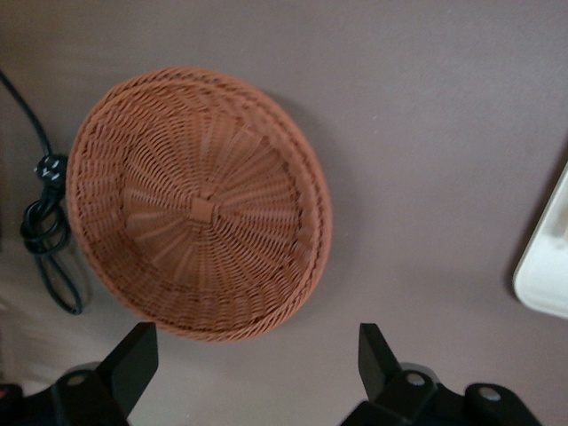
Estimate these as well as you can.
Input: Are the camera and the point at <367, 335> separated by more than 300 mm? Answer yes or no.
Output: no
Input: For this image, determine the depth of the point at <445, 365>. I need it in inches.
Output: Its depth is about 16.2 in.
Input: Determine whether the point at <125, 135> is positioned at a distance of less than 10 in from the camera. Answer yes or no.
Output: no
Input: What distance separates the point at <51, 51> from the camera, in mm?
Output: Somewhere near 392 mm.
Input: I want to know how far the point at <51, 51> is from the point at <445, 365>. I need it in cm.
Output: About 58.9 cm apart.
